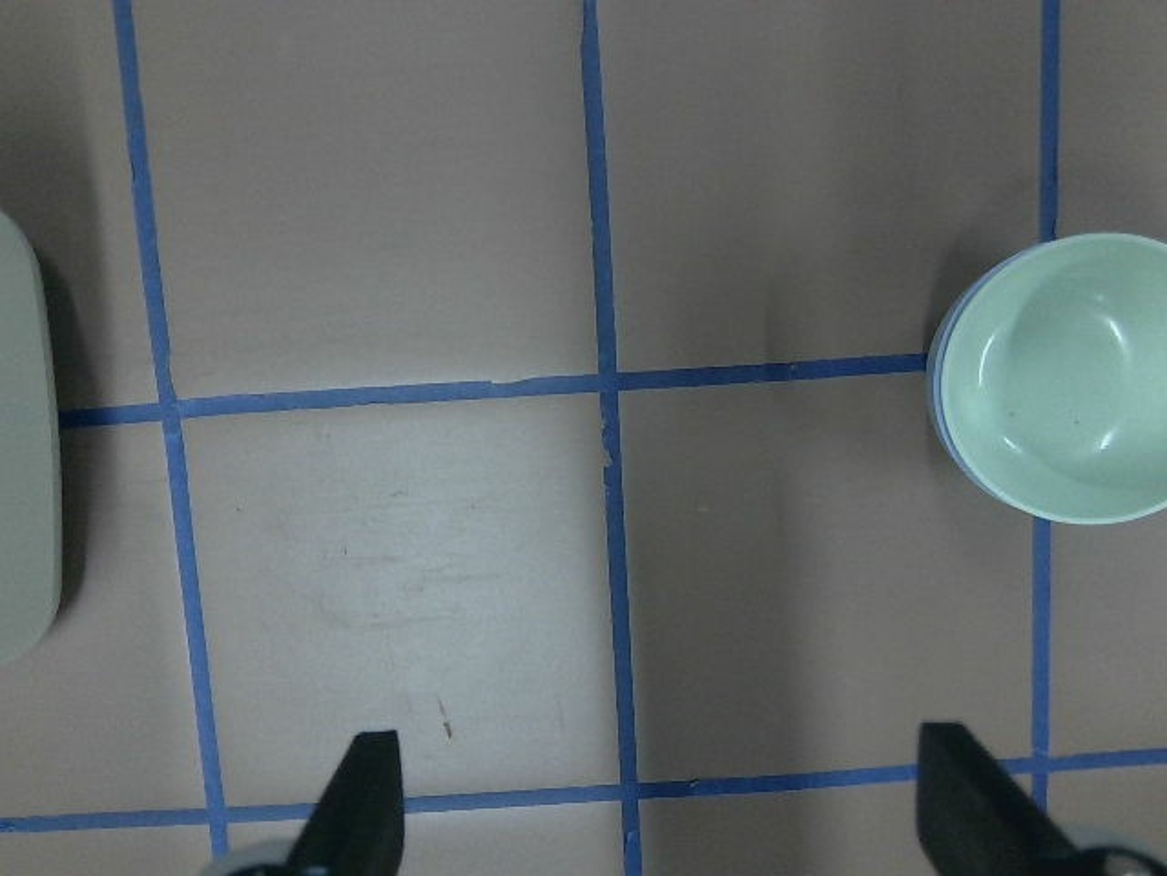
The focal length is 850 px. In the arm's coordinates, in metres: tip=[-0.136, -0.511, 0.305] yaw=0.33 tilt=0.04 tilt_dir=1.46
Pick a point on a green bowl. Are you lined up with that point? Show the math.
Green bowl: at (1047, 360)
Spot straight below the gripper: (606, 499)
Error right in the picture ≈ 0.237 m
Error up in the picture ≈ 0.073 m
Picture right, in the arm's axes = (cos(yaw), sin(yaw)) = (cos(0.33), sin(0.33)) = (0.946, 0.324)
Picture up, in the arm's axes = (-sin(yaw), cos(yaw)) = (-0.324, 0.946)
Move = error right * picture right + error up * picture up = 0.237 * (0.946, 0.324) + 0.073 * (-0.324, 0.946) = (0.201, 0.146) m
Target = tip + move = (-0.136, -0.511) + (0.201, 0.146) = (0.065, -0.365) m
Distance to move = sqrt(0.201^2 + 0.146^2) = 0.248 m
Lined up (within 0.02 m)? 0.248 >= 0.02, so no
